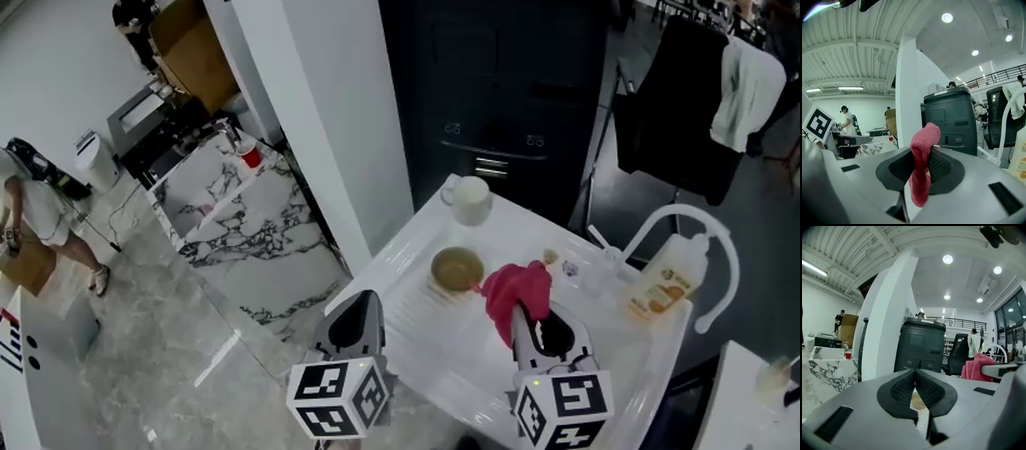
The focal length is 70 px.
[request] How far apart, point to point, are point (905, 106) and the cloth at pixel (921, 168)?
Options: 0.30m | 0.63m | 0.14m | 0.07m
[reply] 0.63m
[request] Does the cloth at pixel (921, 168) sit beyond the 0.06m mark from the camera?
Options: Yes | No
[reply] Yes
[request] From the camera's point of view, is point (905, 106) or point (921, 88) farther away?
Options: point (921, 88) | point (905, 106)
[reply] point (921, 88)
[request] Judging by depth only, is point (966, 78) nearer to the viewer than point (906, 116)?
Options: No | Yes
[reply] No
